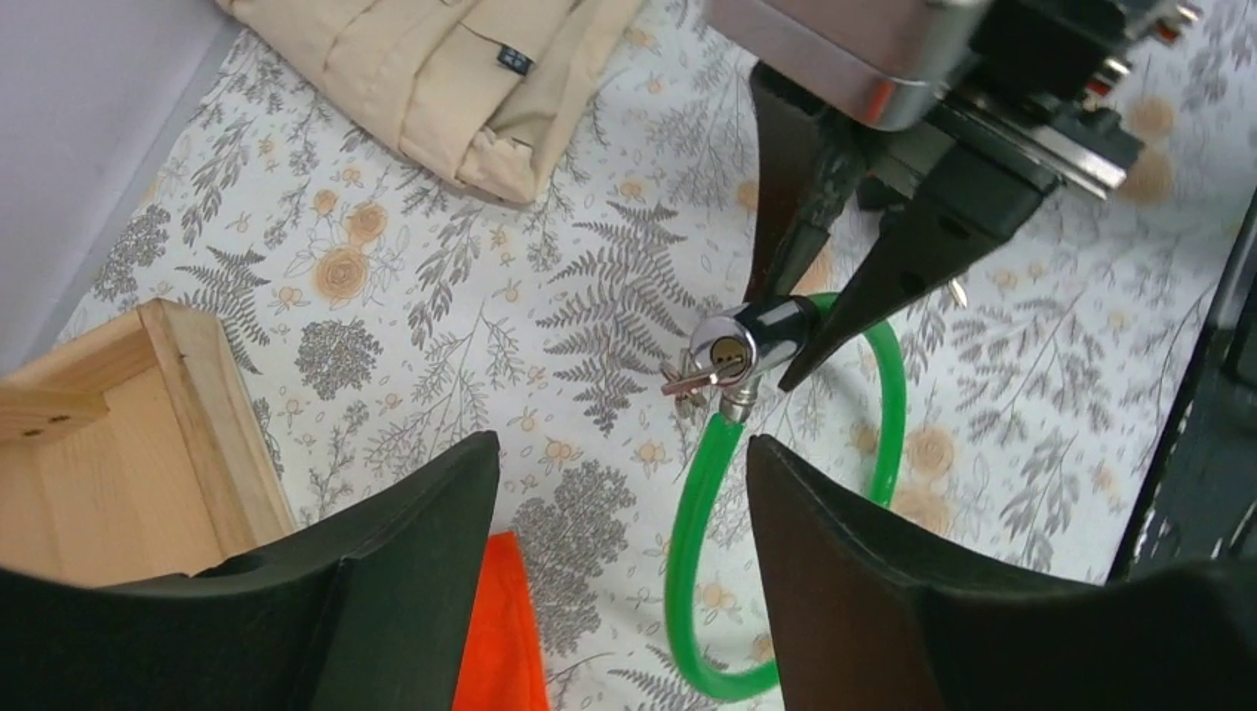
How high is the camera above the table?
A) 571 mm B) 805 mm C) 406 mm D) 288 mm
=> C
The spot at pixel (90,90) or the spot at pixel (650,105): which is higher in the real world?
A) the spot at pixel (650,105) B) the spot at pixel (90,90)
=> B
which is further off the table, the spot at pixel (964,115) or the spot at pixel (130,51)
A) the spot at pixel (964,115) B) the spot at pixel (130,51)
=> A
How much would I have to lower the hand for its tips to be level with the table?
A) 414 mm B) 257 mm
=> B
